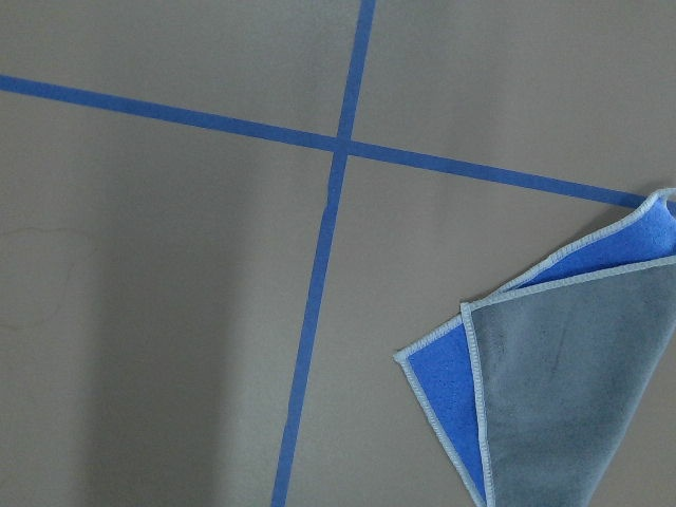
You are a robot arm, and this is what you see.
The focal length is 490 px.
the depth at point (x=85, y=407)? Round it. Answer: roughly 34 centimeters
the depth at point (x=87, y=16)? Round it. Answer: roughly 33 centimeters
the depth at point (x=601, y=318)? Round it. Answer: roughly 35 centimeters
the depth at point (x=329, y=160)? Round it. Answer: roughly 34 centimeters
